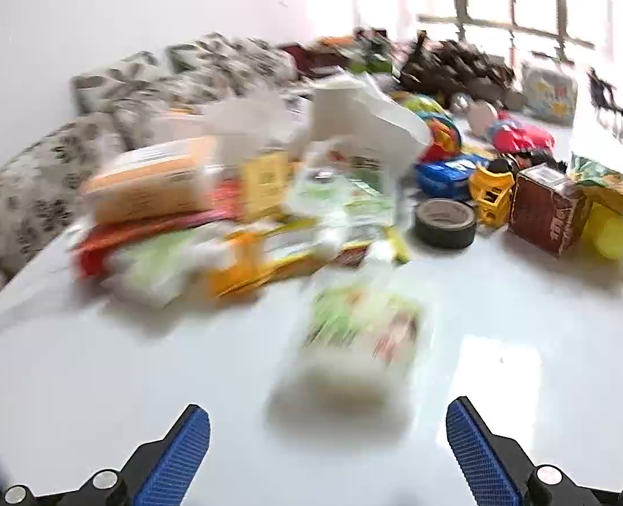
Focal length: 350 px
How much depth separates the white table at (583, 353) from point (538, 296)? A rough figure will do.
~5 cm

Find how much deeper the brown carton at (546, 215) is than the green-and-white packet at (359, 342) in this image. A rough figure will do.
~6 cm

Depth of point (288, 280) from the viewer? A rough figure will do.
~22 cm

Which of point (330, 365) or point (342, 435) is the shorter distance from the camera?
point (342, 435)

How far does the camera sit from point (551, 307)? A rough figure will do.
~19 cm

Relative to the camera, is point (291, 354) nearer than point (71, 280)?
yes

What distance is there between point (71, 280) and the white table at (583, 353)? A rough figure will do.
~40 cm

